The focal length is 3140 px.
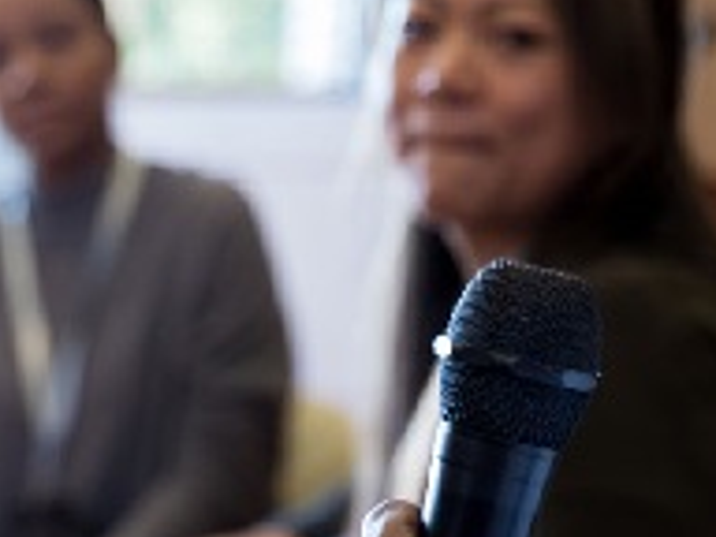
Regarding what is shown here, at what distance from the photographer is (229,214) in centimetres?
393

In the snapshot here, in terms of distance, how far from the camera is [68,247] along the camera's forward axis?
12.8ft

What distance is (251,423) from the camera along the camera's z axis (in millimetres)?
3825

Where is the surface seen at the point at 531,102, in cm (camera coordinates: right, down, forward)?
(14, -14, 257)

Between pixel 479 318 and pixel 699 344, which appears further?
pixel 699 344

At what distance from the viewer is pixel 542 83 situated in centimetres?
257

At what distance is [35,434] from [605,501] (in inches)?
71.9

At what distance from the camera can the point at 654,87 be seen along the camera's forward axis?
8.30ft

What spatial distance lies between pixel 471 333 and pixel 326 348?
5537mm

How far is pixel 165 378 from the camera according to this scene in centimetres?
384

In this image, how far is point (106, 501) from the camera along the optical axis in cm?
380

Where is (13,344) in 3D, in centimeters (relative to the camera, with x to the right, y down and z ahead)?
(-42, 9, 388)

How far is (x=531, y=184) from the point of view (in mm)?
2551

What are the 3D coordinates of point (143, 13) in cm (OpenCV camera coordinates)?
(-45, -54, 665)

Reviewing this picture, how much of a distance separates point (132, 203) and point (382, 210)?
268 centimetres

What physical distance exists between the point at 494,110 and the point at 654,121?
0.48 feet

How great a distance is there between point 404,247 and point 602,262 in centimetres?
51

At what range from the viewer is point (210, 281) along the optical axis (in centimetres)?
388

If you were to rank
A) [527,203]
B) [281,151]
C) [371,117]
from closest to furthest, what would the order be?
[527,203]
[371,117]
[281,151]

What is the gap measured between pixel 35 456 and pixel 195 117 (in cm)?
280

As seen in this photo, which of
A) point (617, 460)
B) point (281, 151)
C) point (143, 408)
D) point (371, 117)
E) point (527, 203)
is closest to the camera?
point (617, 460)

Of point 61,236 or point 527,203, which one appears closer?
point 527,203

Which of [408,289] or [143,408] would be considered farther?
[143,408]
